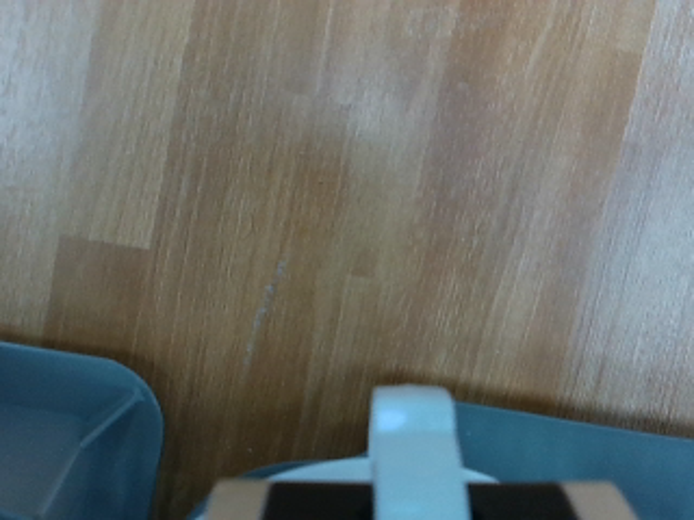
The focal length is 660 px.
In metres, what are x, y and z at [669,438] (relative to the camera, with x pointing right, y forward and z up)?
(0.105, 0.225, -0.061)

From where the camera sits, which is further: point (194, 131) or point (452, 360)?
point (452, 360)

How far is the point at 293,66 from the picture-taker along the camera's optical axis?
0.210 metres

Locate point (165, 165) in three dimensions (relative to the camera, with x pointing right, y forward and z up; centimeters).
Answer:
(-6.1, 21.0, 2.9)

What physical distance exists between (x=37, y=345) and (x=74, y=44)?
94 mm

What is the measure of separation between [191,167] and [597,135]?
13.6 cm

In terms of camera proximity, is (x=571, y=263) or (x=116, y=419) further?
(x=571, y=263)

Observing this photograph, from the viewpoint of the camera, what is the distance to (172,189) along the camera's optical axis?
0.692 ft

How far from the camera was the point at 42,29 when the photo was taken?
0.199m

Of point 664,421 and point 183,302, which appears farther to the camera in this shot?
point 664,421

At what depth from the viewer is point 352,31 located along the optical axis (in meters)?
0.211

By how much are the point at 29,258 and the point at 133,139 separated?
0.049 m

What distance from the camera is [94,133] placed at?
20.5cm

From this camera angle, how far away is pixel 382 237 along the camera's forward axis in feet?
0.728

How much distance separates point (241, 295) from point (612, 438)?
132 mm

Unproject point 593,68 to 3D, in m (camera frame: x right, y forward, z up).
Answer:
(0.078, 0.223, 0.064)

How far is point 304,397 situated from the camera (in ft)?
0.743

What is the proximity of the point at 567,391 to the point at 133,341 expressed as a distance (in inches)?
5.94

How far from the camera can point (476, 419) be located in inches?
8.42

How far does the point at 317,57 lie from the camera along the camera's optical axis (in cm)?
21.1

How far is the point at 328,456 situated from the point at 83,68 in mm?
148
